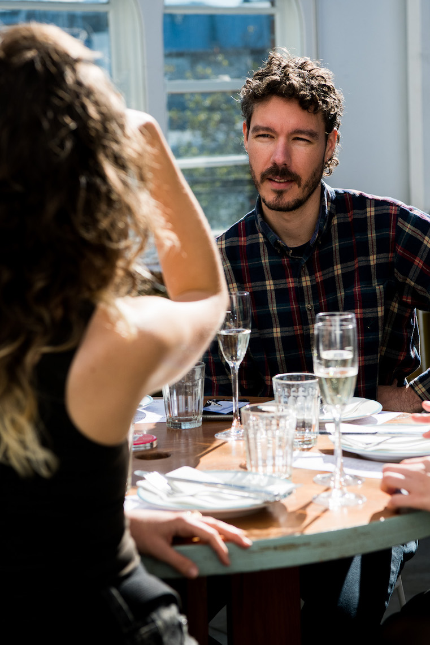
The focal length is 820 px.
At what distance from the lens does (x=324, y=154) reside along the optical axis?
7.46 feet

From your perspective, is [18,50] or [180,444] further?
[180,444]

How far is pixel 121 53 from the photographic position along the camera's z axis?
4303mm

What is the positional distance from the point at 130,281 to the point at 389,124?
422cm

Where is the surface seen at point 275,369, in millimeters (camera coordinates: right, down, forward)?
(157, 123, 2137)

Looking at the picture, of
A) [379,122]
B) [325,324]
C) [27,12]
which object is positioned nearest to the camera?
[325,324]

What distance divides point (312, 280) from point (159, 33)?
2549mm

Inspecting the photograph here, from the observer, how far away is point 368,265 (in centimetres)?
215

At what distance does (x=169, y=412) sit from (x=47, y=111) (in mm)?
866

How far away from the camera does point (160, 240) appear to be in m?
1.12

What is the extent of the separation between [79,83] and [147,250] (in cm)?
22

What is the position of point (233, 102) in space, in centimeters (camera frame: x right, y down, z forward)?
(11, -126, 471)

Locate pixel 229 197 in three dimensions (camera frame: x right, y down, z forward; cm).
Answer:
(8, -74, 483)

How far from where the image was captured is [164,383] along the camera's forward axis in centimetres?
100

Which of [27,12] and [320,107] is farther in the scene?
[27,12]

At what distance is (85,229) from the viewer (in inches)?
35.1

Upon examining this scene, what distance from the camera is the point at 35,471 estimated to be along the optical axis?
898mm

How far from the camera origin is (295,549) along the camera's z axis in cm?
106

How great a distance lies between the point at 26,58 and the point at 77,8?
3552mm

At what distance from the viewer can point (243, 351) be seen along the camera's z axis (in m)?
1.60

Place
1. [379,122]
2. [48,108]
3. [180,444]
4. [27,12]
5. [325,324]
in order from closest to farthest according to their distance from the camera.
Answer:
[48,108], [325,324], [180,444], [27,12], [379,122]

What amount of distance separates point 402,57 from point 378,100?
30cm
